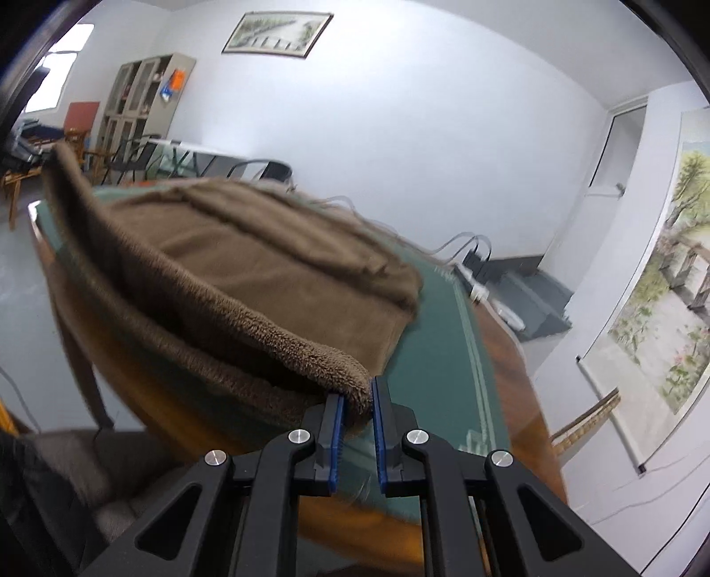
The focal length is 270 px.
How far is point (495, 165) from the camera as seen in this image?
1.83 m

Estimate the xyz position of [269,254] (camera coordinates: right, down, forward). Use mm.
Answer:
(-122, -81, 355)

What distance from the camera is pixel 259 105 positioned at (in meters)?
2.00

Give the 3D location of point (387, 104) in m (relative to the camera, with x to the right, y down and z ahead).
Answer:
(0.247, -1.778, 1.818)

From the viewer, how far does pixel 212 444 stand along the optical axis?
5.22 inches

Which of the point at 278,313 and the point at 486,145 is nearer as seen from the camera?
the point at 278,313

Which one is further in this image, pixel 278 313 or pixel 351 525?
pixel 278 313

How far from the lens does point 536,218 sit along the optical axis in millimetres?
1923

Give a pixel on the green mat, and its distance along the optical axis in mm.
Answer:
(440, 354), 356 mm

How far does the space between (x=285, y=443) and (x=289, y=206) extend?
2.109 ft

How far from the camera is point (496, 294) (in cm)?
199.9

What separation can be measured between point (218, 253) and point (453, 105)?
93.80 inches

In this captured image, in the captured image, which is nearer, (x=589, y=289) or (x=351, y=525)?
(x=351, y=525)

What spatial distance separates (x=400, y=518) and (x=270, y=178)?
2.59 meters

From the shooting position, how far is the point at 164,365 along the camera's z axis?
0.516 ft

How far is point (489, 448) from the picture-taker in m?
0.23

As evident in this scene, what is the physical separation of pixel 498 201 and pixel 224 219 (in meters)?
2.25

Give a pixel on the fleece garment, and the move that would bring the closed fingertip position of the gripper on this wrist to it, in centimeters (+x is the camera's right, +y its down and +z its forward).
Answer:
[266, 275], offset (-10.8, -8.1, 17.6)

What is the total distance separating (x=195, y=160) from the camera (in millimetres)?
1915
